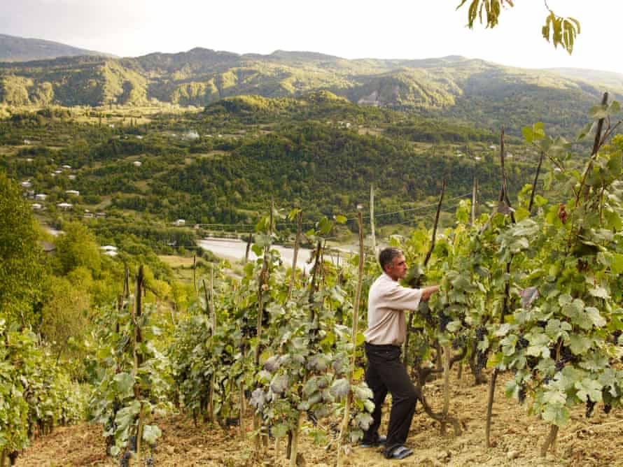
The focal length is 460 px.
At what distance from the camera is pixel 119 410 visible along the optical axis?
367 centimetres

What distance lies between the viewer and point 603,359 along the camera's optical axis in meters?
2.87

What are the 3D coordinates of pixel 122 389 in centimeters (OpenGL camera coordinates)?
(-141, -116, -343)

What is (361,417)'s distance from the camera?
10.4 ft

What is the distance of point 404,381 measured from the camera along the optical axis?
405 centimetres

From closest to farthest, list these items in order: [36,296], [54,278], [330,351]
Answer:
[330,351], [36,296], [54,278]

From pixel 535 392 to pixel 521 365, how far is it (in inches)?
13.0

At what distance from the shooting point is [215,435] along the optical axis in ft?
19.6

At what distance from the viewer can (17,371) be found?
580cm

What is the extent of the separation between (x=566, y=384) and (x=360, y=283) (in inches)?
54.4

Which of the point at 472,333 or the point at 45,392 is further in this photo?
the point at 45,392

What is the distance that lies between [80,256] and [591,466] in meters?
55.2

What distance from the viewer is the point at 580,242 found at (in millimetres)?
2906

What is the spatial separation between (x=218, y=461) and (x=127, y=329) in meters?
1.98

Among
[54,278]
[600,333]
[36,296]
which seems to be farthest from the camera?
[54,278]

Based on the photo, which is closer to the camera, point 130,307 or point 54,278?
point 130,307

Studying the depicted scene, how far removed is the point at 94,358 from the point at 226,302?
1.77m

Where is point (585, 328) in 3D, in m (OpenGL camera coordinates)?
(1.65, -0.57, -2.77)

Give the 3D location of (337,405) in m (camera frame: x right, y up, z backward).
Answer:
(0.19, -1.26, -3.38)

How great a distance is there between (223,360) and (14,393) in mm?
2385

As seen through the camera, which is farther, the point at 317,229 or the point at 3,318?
the point at 3,318

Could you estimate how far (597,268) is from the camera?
9.57 feet

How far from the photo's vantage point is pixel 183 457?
5.14 m
